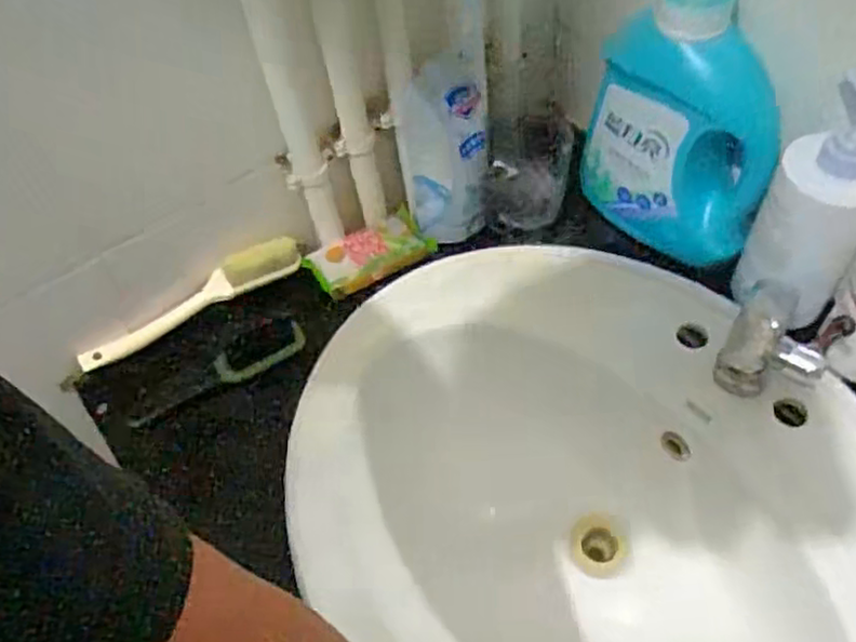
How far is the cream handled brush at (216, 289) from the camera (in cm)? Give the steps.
Opposite edges: (76, 358), (300, 244)
Physical size across the line of sight ≈ 23.2 cm
Size in the image = √((300 - 76)² + (358 - 244)²) = 251 px
Focal length ≈ 740 px
Depth = focal length · physical size / size in the image = 740 · 23.2 / 251 = 68.4 cm
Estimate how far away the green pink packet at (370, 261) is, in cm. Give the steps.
Opposite edges: (318, 281), (420, 233)
Physical size across the line of sight ≈ 11.1 cm
Size in the image = √((420 - 318)² + (281 - 233)²) = 113 px
Depth = focal length · physical size / size in the image = 740 · 11.1 / 113 = 72.7 cm
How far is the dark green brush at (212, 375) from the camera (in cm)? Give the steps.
Opposite edges: (128, 427), (300, 325)
Physical size across the line of sight ≈ 18.5 cm
Size in the image = √((300 - 128)² + (427 - 325)²) = 200 px
Depth = focal length · physical size / size in the image = 740 · 18.5 / 200 = 68.5 cm
